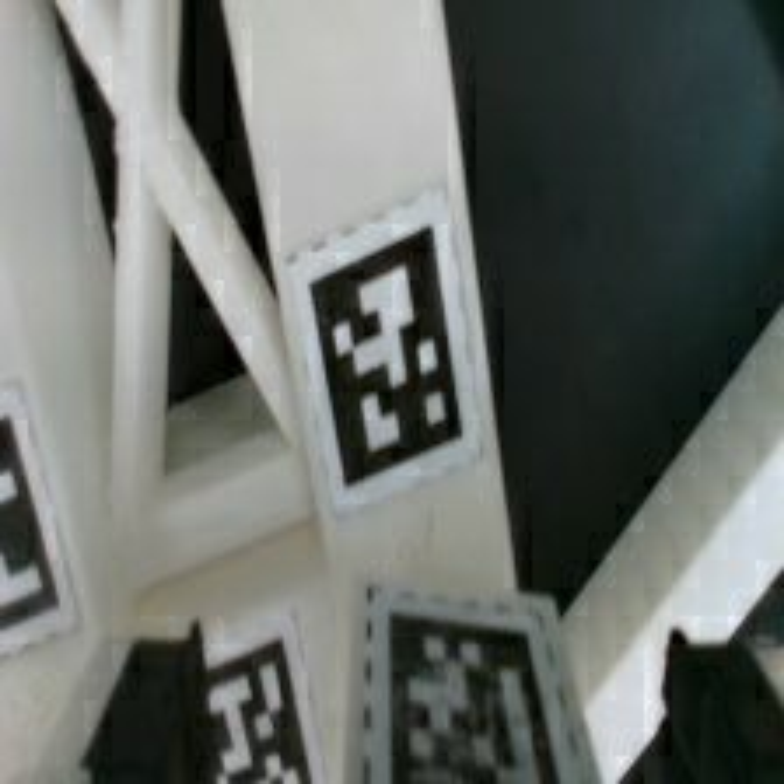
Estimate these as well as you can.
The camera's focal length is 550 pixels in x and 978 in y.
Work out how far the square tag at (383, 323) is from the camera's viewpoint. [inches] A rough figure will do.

~3 inches.

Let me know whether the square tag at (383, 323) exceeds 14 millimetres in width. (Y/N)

Y.

